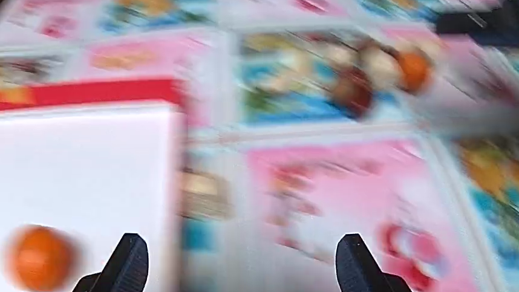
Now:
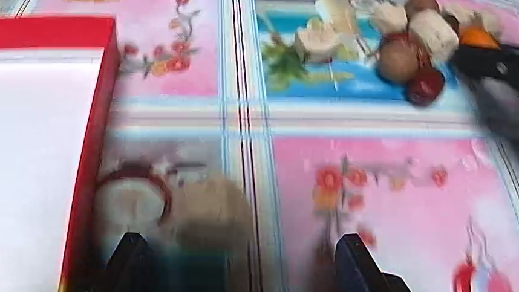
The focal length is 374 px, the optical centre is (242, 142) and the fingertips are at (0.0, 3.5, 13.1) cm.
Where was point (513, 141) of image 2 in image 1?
[444, 137]
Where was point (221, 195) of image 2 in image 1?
[213, 190]
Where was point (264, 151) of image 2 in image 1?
[242, 160]
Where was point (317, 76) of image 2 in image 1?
[280, 107]
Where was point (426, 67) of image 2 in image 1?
[365, 92]
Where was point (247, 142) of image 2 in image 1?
[230, 155]
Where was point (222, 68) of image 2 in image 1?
[212, 108]
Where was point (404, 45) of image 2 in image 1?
[348, 78]
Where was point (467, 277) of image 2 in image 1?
[393, 234]
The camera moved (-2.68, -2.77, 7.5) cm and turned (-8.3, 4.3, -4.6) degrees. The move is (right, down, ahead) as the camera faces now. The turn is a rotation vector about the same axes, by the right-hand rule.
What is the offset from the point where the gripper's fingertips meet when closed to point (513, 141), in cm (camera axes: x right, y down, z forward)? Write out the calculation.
Same point in image 1: (444, 137)
Lens distortion: too large to triangulate
Estimated depth ≈ 17.6 cm
Right of the camera ≈ 15.8 cm
Down from the camera ≈ -0.1 cm
Offset = (right, down, depth) - fingertips = (15.8, -0.1, 17.6) - (0.0, 3.5, 13.1) = (15.8, -3.6, 4.5) cm
Between the fingers? no
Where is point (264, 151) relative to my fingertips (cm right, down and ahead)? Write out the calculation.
Same point in image 1: (242, 160)
Lens distortion: small
Corrected for the turn = (242, 160) rotated by (8.3, -4.3, 4.6) degrees = (215, 105)
Parallax in x = 215 - 264 = -49 px
Pixels from centre = 215 - 242 = -27 px
Depth = (focal length · move right - pixels from centre · move ahead) / parallax = (374 · (-2.68) - (-27) · 7.5) / (-49) = (-1002.32 - (-202.5)) / (-49) = -799.82 / (-49) = 16.3 cm
Right of the camera = (x - centre x) · depth / focal length = (264 - 242) · 16.3 / 374 = 1.0 cm
Down from the camera = (y - centre y) · depth / focal length = (151 - 142) · 16.3 / 374 = 0.4 cm
Offset = (right, down, depth) - fingertips = (1.0, 0.4, 16.3) - (0.0, 3.5, 13.1) = (1.0, -3.1, 3.2) cm
Between the fingers? no
